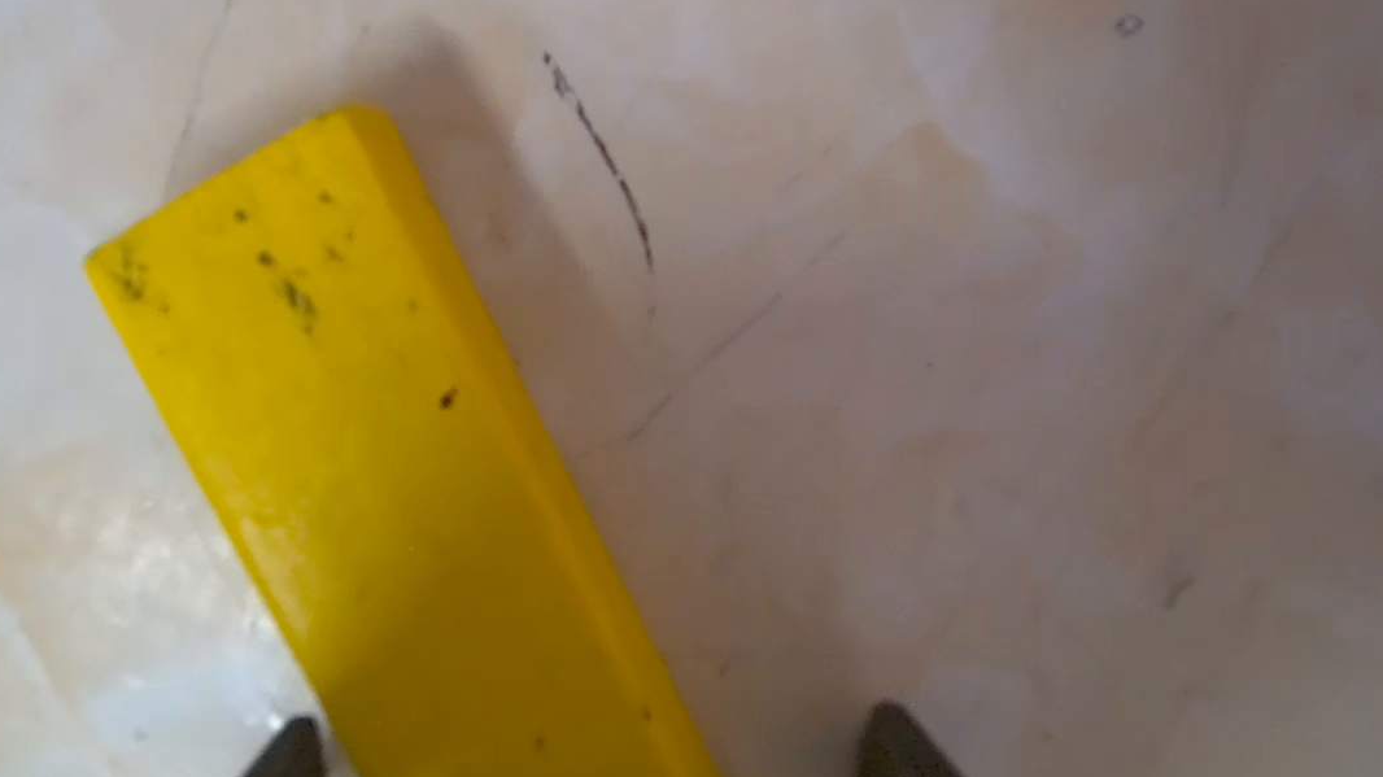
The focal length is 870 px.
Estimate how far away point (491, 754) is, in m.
0.09
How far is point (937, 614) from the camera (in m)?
0.10
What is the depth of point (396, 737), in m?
0.09
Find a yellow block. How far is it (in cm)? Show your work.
Position in the image: (292, 298)
Endpoints: (307, 673), (593, 526)
Apparent size = √((593 - 307)² + (673 - 526)²) = 322 px
Real size ≈ 3.2 cm
Depth = focal length · real size / apparent size = 870 · 3.2 / 322 = 8.6 cm
